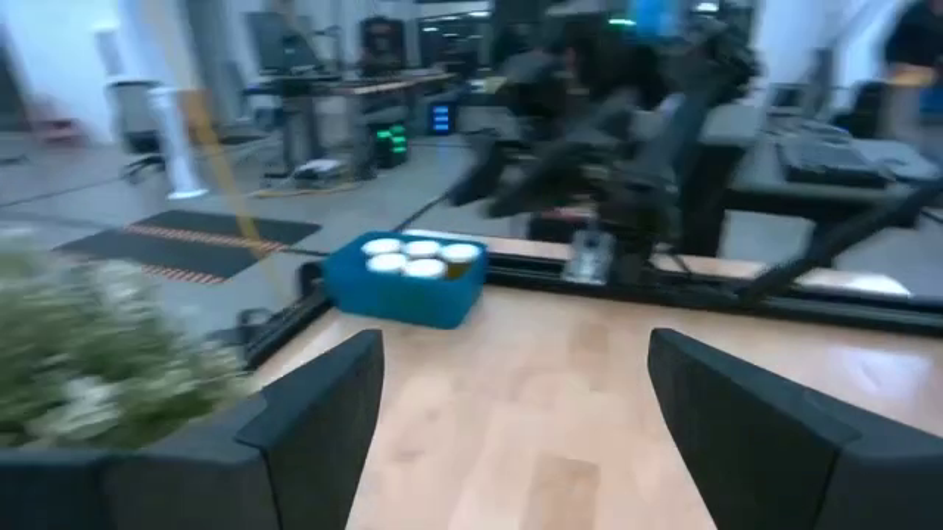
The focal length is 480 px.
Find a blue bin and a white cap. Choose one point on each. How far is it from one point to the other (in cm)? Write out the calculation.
Blue bin: at (414, 301), depth ~ 55.3 cm
White cap: at (423, 267), depth ~ 56.4 cm
Offset across the image ~ 4.0 cm
Depth offset = 56.4 - 55.3 = 1.1 cm
Distance = sqrt(offset across the image**2 + depth offset**2) = sqrt(4.0**2 + 1.1**2) = 4.1 cm
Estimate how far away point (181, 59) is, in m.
4.556
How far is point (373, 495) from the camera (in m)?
0.350
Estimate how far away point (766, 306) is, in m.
0.564
